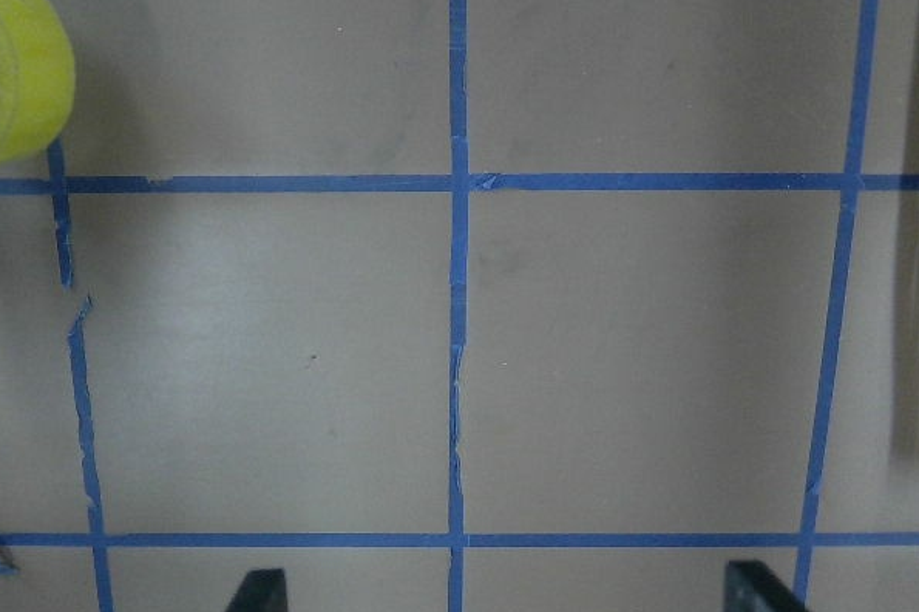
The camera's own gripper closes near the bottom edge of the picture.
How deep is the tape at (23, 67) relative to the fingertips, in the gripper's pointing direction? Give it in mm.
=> 209 mm more.
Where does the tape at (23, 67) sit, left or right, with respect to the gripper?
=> Left, judging by the image.
